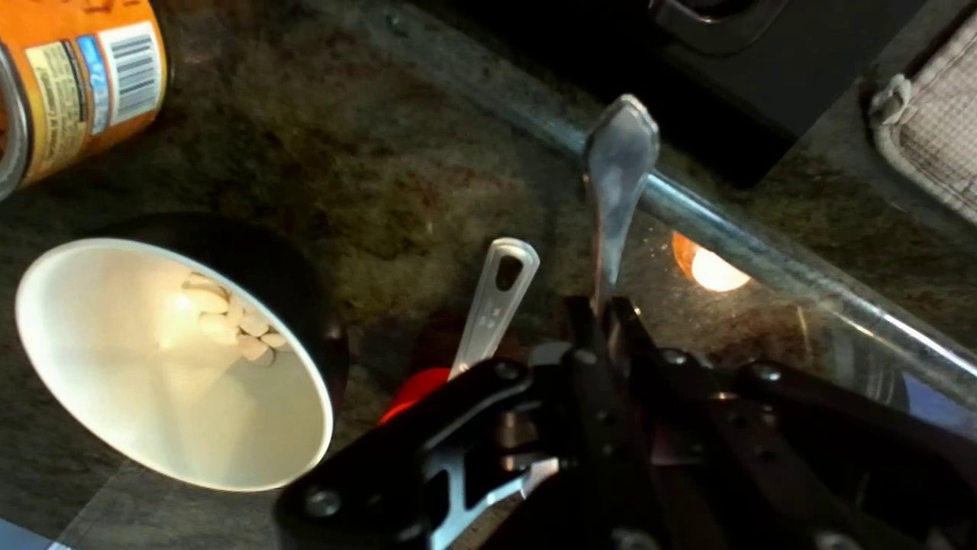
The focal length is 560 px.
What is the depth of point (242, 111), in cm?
20.9
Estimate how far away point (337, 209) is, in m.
0.23
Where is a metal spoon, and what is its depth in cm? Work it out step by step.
Location: (497, 300)
Opposite edges: (472, 304), (511, 319)
Size in pixels = sqrt((511 - 472)^2 + (319 - 304)^2) = 42 px
Physical size ≈ 1.6 cm
Depth = focal length * physical size / size in pixels = 560 * 1.6 / 42 = 21.3 cm
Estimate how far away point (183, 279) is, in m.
0.23
